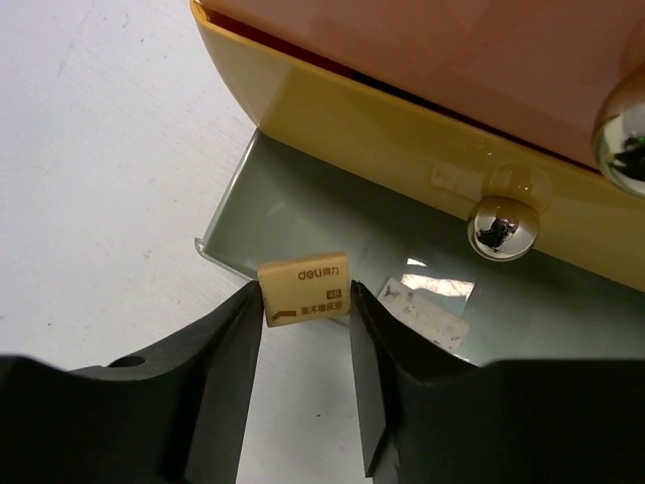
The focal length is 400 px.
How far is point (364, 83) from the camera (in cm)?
10.4
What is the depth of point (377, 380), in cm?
8.1
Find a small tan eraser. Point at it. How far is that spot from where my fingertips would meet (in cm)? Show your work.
Where the fingertips would meet: pixel (306, 292), depth ≈ 14.9 cm
Small tan eraser: pixel (307, 287), depth ≈ 14.2 cm
Forward = object depth - fingertip depth = 14.2 - 14.9 = -0.7 cm
Right of the fingertips ≈ 0.1 cm
Down from the fingertips ≈ -0.2 cm
Straight-line distance = √(forward² + right² + down²) = √((-0.7)² + 0.1² + (-0.2)²) = 0.7 cm
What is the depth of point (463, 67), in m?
0.08
